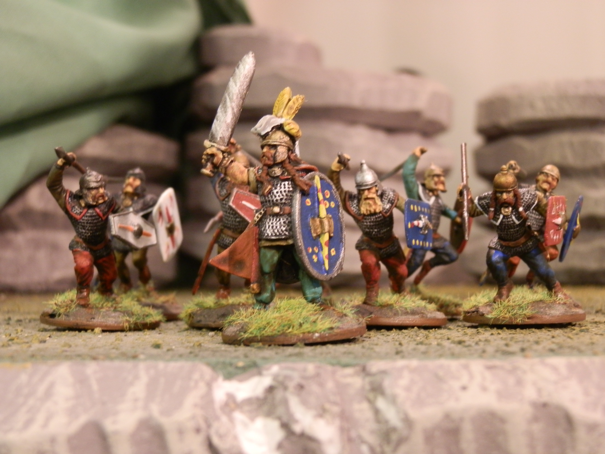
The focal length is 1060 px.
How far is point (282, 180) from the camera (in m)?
0.174
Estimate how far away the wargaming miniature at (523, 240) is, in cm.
21.6
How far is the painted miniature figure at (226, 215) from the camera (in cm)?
22.1
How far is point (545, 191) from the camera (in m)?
0.237
